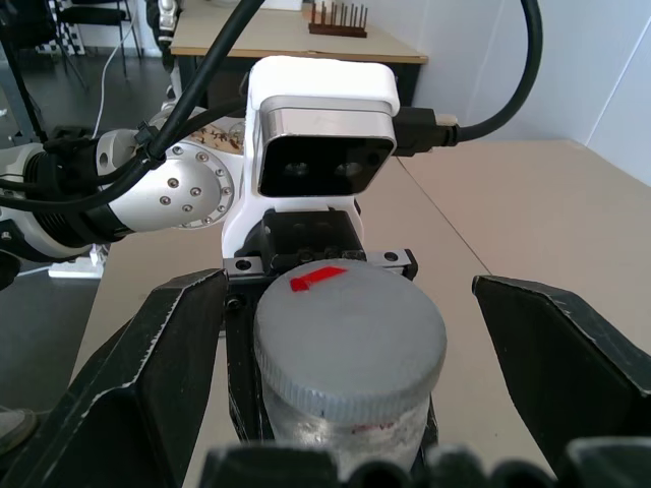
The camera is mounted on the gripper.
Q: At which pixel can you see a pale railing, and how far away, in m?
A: I don't see any pale railing in this image.
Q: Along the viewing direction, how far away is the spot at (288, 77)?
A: 0.114 m
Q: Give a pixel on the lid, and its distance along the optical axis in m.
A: (350, 337), 0.091 m
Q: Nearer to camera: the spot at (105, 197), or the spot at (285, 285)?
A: The spot at (285, 285)
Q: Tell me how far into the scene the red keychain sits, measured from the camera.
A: I can't find the red keychain in this picture.
